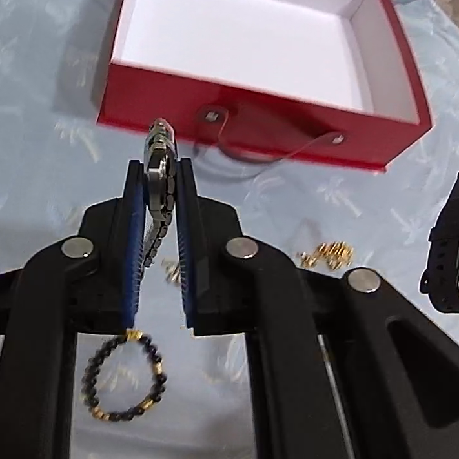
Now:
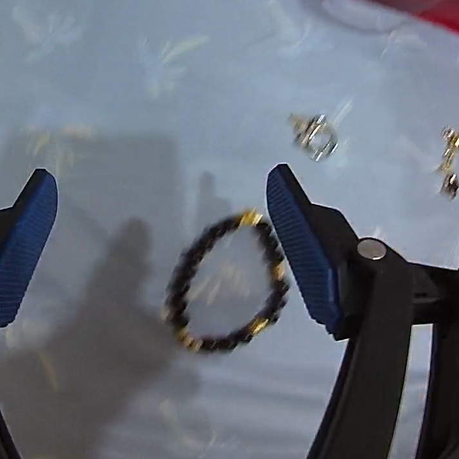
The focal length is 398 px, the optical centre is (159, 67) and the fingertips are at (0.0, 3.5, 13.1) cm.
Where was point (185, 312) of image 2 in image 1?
[96, 397]
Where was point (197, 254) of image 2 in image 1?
[99, 359]
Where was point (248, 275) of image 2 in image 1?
[137, 372]
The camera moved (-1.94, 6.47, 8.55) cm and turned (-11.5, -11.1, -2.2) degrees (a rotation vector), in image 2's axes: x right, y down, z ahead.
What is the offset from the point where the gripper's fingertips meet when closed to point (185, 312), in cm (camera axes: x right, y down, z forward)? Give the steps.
In image 1: (96, 397)
Lens distortion: too large to triangulate
Depth by eye: about 15.9 cm
Right of the camera: about 1.2 cm
Down from the camera: about 11.4 cm
Offset = (right, down, depth) - fingertips = (1.2, 11.4, 15.9) - (0.0, 3.5, 13.1) = (1.2, 7.9, 2.8) cm
Between the fingers? no
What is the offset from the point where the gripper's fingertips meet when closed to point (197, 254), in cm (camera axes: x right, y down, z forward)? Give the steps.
In image 1: (99, 359)
Lens distortion: too large to triangulate
Depth by eye: about 17.5 cm
Right of the camera: about 1.8 cm
Down from the camera: about 9.0 cm
Offset = (right, down, depth) - fingertips = (1.8, 9.0, 17.5) - (0.0, 3.5, 13.1) = (1.8, 5.5, 4.4) cm
Between the fingers? no
